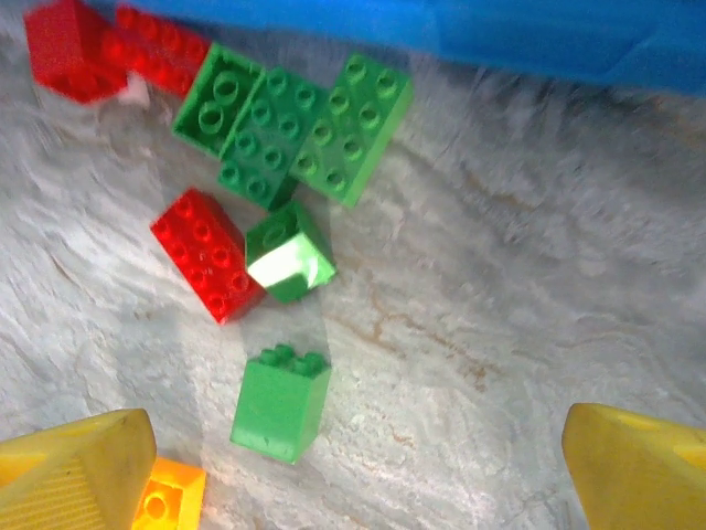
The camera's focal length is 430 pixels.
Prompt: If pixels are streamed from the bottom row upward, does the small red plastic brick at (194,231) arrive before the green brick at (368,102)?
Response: Yes

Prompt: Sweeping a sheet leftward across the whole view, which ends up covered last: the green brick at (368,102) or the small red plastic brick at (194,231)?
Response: The small red plastic brick

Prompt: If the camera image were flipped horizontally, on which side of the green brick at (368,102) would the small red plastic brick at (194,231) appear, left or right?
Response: Right

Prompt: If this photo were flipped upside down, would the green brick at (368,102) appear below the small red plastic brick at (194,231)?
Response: Yes

